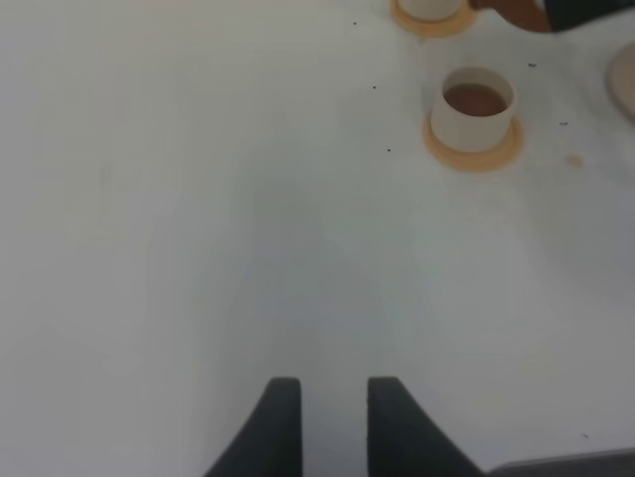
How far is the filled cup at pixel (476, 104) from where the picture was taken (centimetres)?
45.1 centimetres.

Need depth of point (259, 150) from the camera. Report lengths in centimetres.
47.6 centimetres.

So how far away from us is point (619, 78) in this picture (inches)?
18.3 inches.

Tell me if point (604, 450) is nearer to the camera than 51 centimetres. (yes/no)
Yes.

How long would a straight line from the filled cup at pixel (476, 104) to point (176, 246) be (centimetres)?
24.5 centimetres.

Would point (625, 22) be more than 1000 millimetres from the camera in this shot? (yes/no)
No.

